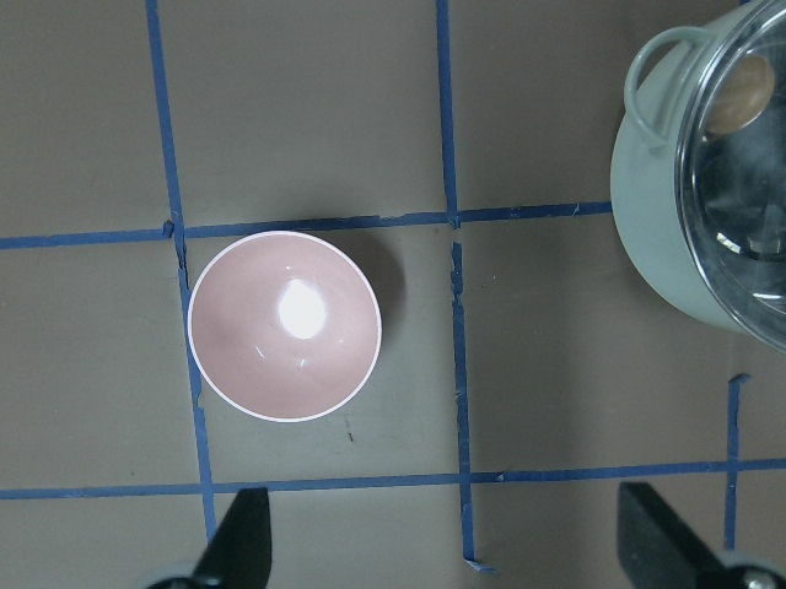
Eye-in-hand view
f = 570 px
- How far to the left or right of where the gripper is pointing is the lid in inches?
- 9.4 inches right
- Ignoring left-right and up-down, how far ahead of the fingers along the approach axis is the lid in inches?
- 11.0 inches
